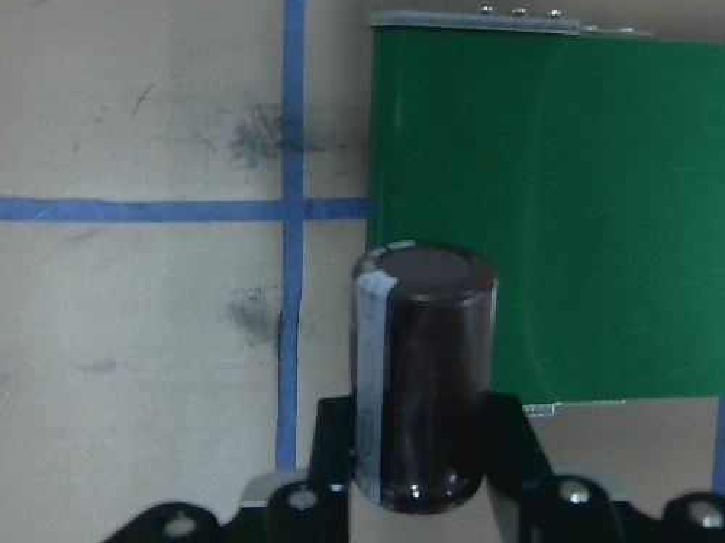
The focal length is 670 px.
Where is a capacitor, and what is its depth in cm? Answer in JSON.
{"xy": [422, 296], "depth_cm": 12.7}
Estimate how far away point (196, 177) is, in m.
0.319
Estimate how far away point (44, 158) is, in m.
0.309
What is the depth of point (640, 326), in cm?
28.4
